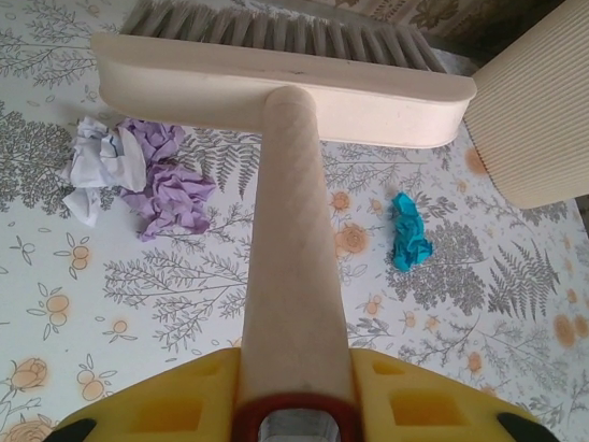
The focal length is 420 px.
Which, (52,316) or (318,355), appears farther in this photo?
(52,316)

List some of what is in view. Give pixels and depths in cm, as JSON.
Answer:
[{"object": "white scrap", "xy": [96, 168], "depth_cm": 28.9}, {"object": "cream brush", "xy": [284, 82], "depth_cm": 15.2}]

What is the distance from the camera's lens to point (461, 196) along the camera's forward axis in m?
0.509

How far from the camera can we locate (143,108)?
16.1 centimetres

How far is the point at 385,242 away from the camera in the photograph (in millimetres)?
428

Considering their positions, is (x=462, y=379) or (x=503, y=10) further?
(x=503, y=10)

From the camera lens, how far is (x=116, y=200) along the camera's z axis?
1.023 ft

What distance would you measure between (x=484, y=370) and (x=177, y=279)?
334 millimetres

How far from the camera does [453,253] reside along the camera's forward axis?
47.2cm

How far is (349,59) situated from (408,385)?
14.4 centimetres

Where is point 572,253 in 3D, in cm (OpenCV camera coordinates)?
(39.1, 4.5, 59.0)

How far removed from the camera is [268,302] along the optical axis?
8.9cm

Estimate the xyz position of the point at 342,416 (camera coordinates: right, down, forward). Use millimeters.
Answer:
(8, 34, 73)

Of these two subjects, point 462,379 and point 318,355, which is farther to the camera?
point 462,379

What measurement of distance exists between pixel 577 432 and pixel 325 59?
0.542 m

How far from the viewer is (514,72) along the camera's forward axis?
48.9 centimetres

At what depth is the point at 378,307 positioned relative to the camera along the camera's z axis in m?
0.400

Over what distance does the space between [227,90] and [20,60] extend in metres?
0.247
